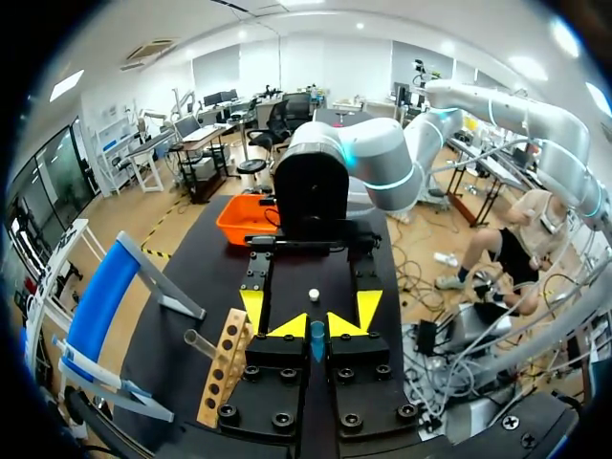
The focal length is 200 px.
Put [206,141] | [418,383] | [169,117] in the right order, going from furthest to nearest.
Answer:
[169,117], [206,141], [418,383]

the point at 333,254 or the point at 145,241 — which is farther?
the point at 145,241

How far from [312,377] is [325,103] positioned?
482.9 centimetres

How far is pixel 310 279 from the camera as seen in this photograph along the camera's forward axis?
51.0 centimetres

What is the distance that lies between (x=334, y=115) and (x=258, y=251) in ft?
7.663

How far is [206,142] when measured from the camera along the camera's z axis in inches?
61.96

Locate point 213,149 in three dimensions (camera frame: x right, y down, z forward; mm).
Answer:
(-1354, -1189, 2253)

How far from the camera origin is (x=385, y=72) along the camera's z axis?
330.8cm

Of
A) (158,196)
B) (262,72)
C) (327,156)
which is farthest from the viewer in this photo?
(262,72)

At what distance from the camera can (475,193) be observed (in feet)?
8.030

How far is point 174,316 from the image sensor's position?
407 millimetres

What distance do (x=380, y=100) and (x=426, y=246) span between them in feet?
13.463

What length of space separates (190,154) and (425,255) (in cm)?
311.6

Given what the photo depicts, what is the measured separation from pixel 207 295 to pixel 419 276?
144.2cm

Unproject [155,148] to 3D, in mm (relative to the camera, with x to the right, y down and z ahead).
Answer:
(-3805, -2153, 3317)

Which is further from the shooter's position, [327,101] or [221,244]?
[327,101]

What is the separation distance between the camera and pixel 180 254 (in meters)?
0.552

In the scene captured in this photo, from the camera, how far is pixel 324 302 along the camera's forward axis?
465mm

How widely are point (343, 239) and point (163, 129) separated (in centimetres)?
383.9

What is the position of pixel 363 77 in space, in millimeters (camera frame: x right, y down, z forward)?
(1094, -3720, 3488)

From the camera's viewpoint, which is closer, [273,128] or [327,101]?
[273,128]

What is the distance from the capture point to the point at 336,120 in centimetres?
181.8

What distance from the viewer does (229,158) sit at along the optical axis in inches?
105.22
